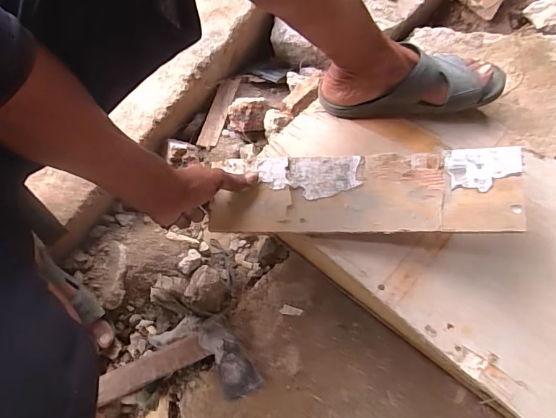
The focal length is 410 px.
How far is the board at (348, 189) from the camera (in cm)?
52.4
